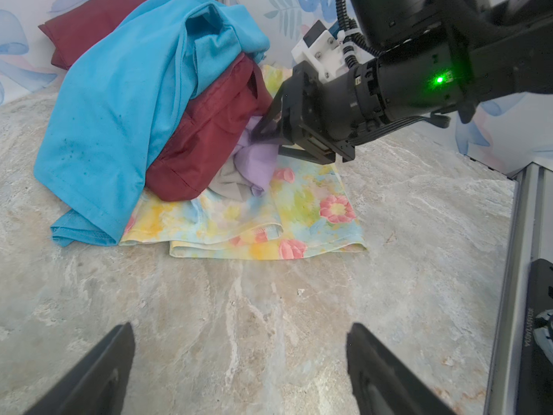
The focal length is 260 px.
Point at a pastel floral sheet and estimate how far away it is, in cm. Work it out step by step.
Position in the image: (293, 223)
Edges: (126, 226), (348, 200)
Size in the image = √((348 - 126)² + (226 - 200)²) = 224 px
Actual size ≈ 28.0 cm
Depth = focal length × actual size / size in the image = 260 × 28.0 / 224 = 32.5 cm
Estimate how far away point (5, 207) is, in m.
0.317
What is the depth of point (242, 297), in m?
0.278
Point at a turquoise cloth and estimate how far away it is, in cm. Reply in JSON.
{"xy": [130, 85], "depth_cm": 31.0}
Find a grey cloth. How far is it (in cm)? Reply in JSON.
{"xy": [228, 184], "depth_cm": 33.7}
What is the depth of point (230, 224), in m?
0.312
